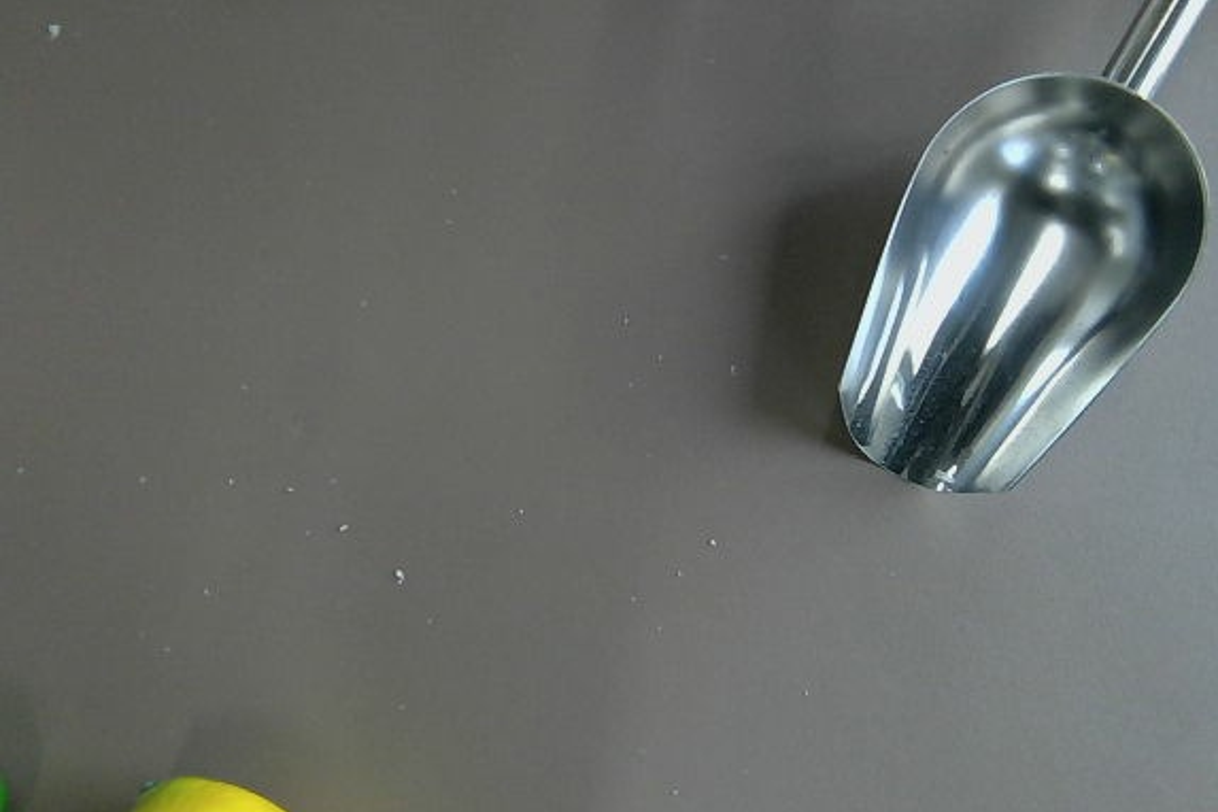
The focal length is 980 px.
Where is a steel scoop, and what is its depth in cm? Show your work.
Pixel: (1046, 232)
Edge pixels: (967, 106), (1203, 224)
Apparent size = sqrt((1203 - 967)^2 + (224 - 106)^2) = 264 px
Real size ≈ 8.7 cm
Distance from the camera = focal length * real size / apparent size = 980 * 8.7 / 264 = 32.3 cm
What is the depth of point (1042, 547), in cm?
35.5
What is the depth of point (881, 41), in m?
0.383
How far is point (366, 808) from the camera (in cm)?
34.6
